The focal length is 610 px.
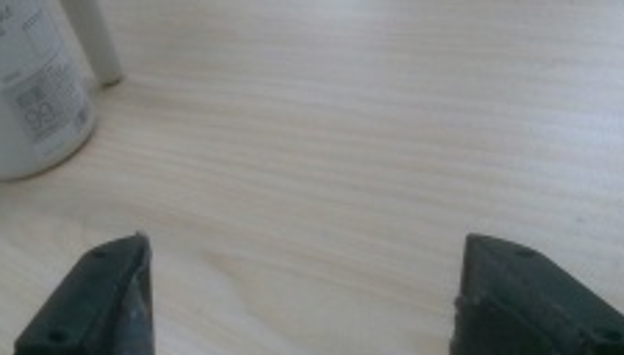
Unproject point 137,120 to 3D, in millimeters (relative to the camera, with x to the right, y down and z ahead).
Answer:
(-92, -30, 314)

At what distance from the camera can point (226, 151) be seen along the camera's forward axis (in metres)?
0.276

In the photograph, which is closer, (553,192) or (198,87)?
(553,192)

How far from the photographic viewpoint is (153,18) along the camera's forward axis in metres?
0.421

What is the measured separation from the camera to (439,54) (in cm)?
30.7

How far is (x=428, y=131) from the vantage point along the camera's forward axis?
25.9 cm

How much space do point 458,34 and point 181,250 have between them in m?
0.182

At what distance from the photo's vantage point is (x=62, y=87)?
0.274 meters

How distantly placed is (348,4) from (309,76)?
0.270ft

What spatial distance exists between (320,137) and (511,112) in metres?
0.079

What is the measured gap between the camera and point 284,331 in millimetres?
189

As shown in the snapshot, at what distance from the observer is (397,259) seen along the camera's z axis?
20.5 cm

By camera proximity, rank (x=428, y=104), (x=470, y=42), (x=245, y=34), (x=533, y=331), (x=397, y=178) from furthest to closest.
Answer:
(x=245, y=34) > (x=470, y=42) > (x=428, y=104) > (x=397, y=178) > (x=533, y=331)

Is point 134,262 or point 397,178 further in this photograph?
point 397,178

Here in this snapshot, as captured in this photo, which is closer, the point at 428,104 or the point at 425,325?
the point at 425,325

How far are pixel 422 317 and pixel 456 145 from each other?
0.284 ft

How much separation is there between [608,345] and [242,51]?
306 mm

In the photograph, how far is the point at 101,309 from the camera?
0.072 metres

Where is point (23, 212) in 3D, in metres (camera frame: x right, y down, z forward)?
(-0.134, 0.016, 0.269)

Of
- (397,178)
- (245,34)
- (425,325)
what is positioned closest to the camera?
(425,325)

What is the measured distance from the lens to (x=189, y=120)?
303 millimetres

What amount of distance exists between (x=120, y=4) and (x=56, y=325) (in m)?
0.433

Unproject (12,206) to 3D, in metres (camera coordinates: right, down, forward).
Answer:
(-0.142, 0.013, 0.273)
